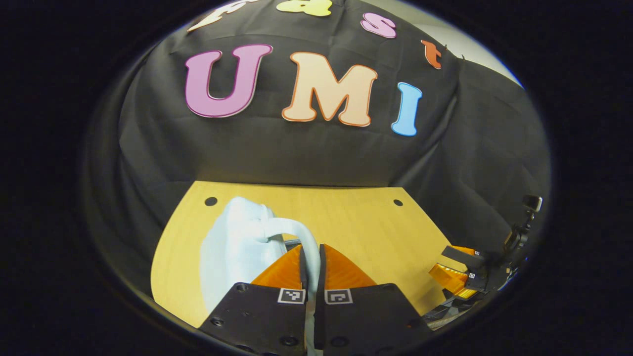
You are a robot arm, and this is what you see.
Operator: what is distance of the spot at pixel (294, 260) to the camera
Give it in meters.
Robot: 0.105 meters
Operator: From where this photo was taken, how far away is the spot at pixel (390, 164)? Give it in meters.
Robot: 0.719 meters
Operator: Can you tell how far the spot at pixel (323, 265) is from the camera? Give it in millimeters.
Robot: 100 millimeters
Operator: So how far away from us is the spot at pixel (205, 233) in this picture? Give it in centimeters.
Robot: 37.0 centimeters
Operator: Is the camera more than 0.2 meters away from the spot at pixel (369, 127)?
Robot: yep
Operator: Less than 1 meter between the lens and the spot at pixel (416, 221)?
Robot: yep
